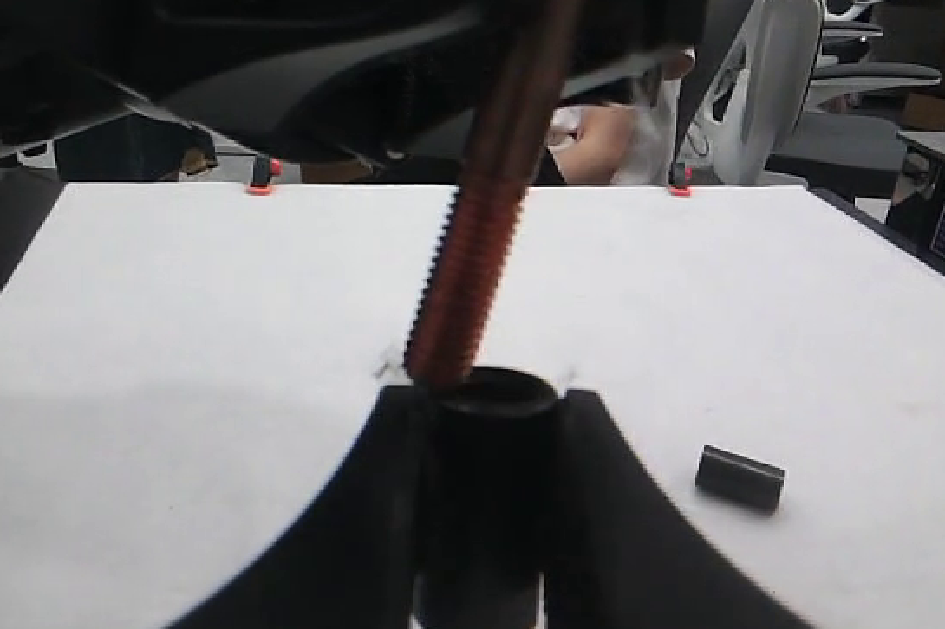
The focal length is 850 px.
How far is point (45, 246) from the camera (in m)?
0.512
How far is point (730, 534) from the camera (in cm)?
33.3
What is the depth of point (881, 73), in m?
1.795
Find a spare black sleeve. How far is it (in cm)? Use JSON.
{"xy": [737, 477], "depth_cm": 34.8}
